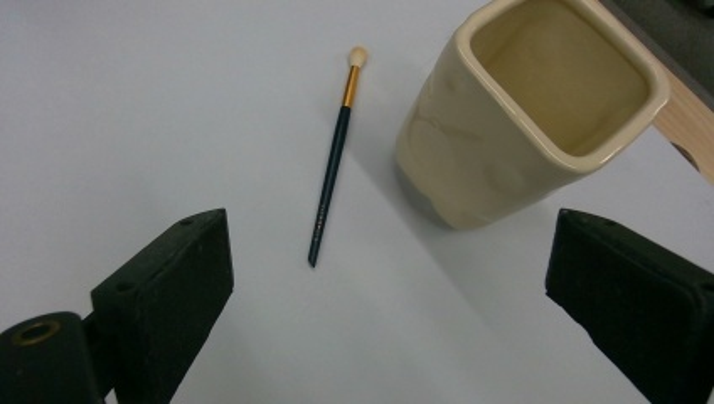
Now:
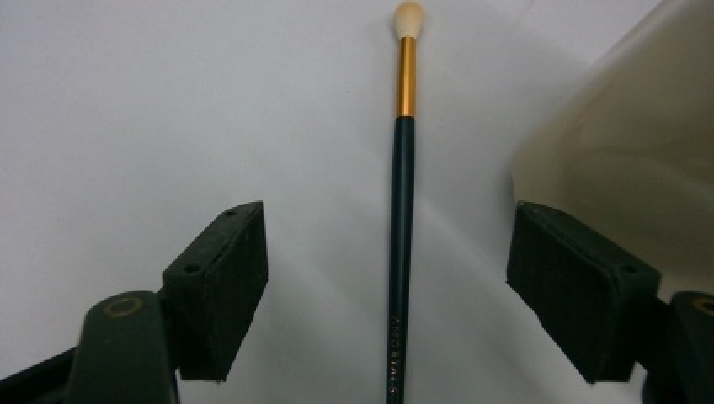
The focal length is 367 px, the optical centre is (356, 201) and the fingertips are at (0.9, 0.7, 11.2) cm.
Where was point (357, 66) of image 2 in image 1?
[324, 77]
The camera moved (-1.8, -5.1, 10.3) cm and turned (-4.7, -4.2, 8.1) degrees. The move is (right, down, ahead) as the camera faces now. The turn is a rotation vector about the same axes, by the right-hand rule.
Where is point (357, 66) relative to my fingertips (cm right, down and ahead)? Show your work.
In image 1: (324, 77)
Lens distortion: small
With the camera's turn undone = (324, 77) rotated by (4.7, 4.2, -8.1) degrees = (331, 47)
Disparity in x = 331 − 357 = -26 px
Pixels from centre = 331 − 356 = -25 px
Depth = (focal length × move right − pixels from centre × move ahead) / disparity = (367 × (-1.8) − (-25) × 10.3) / (-26) = (-660.6 − (-257.5)) / (-26) = -403.1 / (-26) = 15.5 cm
Right of the camera = (x − centre x) × depth / focal length = (357 − 356) × 15.5 / 367 = 0.0 cm
Down from the camera = (y − centre y) × depth / focal length = (66 − 201) × 15.5 / 367 = -5.7 cm
Offset = (right, down, depth) − fingertips = (0.0, -5.7, 15.5) − (0.9, 0.7, 11.2) = (-0.9, -6.4, 4.3) cm
Between the fingers? no
